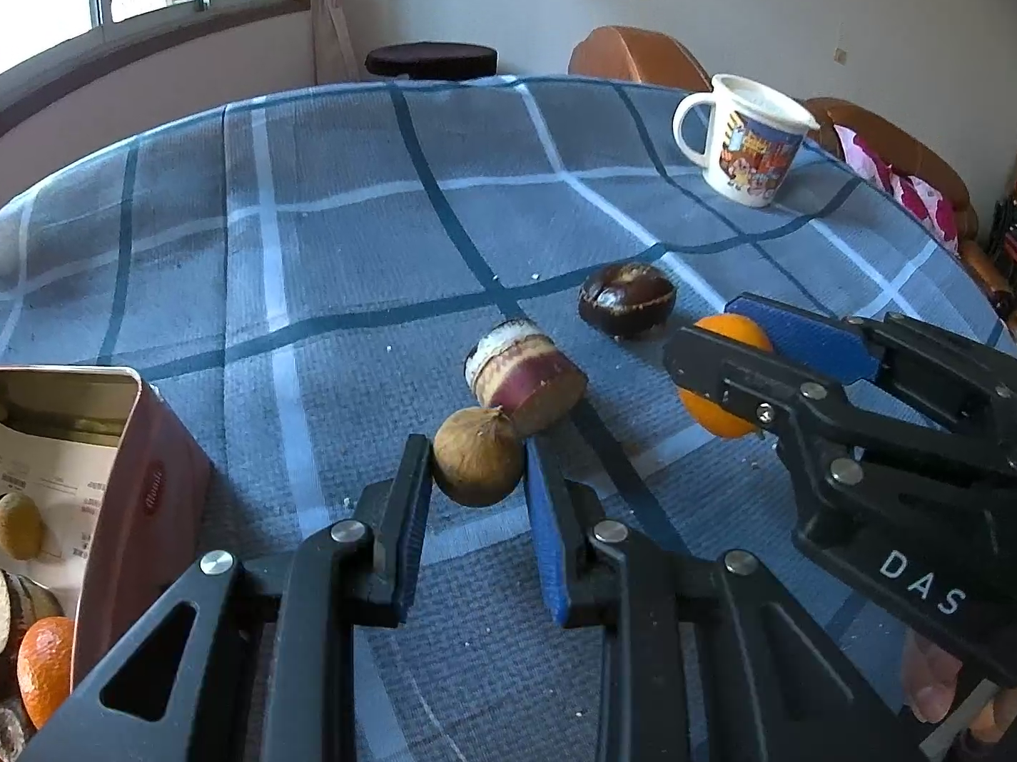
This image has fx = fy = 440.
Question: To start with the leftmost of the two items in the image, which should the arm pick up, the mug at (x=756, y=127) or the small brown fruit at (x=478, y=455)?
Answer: the small brown fruit

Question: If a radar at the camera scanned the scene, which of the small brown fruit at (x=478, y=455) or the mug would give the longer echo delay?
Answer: the mug

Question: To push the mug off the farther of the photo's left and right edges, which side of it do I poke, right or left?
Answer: right

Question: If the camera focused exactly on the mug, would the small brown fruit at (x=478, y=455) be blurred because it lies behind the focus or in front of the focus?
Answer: in front of the focus

